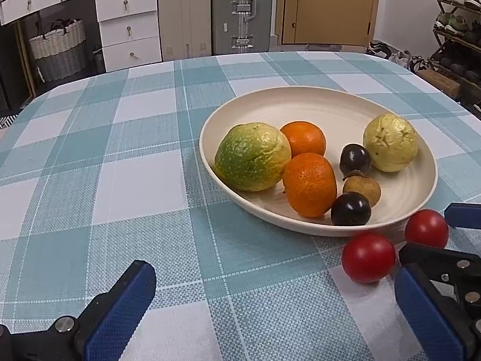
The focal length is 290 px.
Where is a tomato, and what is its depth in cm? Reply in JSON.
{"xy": [369, 255], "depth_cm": 14.7}
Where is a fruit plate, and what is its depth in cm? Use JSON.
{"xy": [340, 114], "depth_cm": 30.1}
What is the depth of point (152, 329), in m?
0.130
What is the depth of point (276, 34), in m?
2.309
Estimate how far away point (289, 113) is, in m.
0.296
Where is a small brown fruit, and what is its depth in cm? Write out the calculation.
Pixel: (356, 183)
Endpoints: (346, 180), (380, 197)
Size in the image = √((380 - 346)² + (197 - 180)²) = 38 px
True size ≈ 2.7 cm
Depth = focal length · true size / size in the image = 290 · 2.7 / 38 = 20.6 cm
